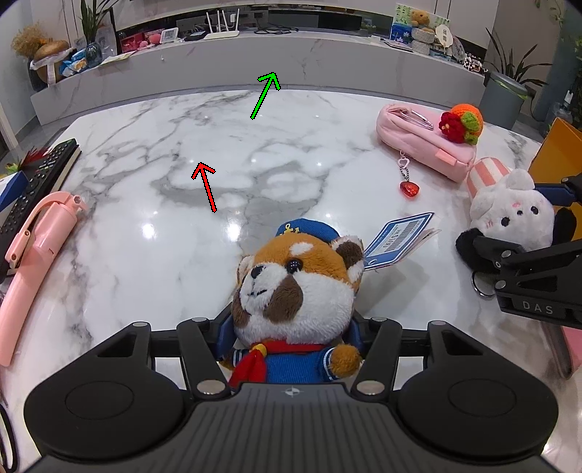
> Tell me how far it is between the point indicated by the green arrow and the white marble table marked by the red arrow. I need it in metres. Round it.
1.36 m.
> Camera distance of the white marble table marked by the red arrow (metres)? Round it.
0.25 m.
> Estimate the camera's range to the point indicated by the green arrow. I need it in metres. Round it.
1.30 m.
